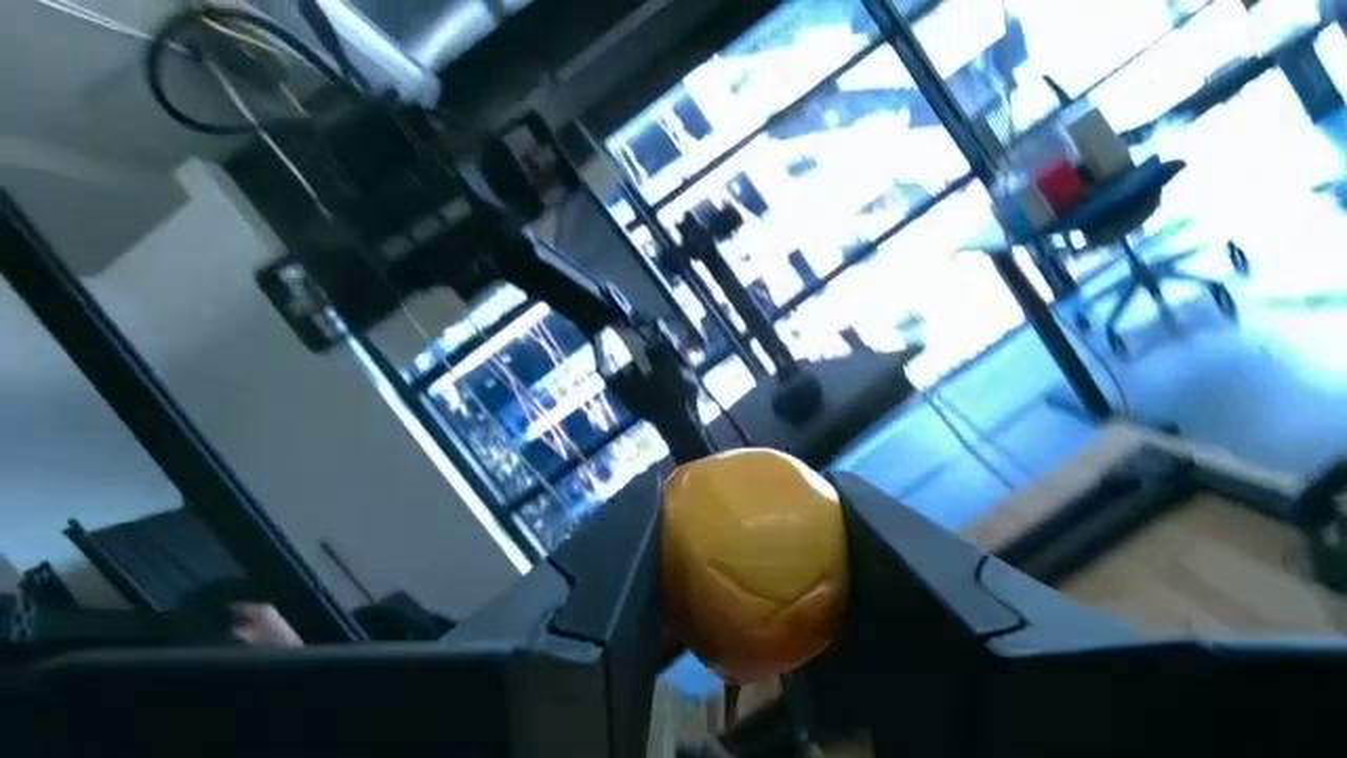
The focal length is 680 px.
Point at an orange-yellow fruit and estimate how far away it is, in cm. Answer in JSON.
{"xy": [750, 519], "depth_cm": 8.8}
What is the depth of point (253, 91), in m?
3.091
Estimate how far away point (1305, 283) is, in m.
2.381
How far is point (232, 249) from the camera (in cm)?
322.6
